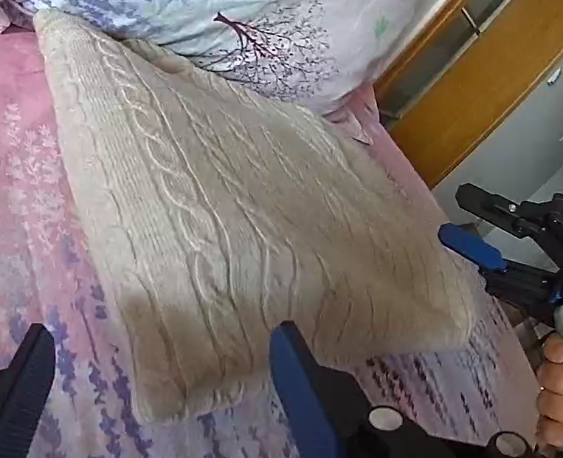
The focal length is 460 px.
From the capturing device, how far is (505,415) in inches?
15.83

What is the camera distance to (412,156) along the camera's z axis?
1.79 metres

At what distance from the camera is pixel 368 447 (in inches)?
3.05

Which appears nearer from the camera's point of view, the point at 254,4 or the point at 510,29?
the point at 254,4

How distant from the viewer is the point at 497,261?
337mm

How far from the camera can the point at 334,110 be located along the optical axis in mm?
486

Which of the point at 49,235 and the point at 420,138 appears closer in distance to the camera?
the point at 49,235

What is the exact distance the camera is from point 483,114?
1593 millimetres

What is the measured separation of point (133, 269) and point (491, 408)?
0.38m

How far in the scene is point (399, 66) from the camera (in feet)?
2.69

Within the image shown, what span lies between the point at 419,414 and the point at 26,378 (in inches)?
11.06

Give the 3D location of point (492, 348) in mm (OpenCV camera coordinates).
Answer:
(251, 133, 474)

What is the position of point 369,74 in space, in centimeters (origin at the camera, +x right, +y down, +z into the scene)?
(9.9, -15.9, 45.6)

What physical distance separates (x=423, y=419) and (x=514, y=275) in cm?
13.4

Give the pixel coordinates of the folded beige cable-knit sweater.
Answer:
[240,242]

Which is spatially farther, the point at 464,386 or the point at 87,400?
the point at 464,386

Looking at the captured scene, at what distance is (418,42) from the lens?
2.562 feet

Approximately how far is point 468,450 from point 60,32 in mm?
271
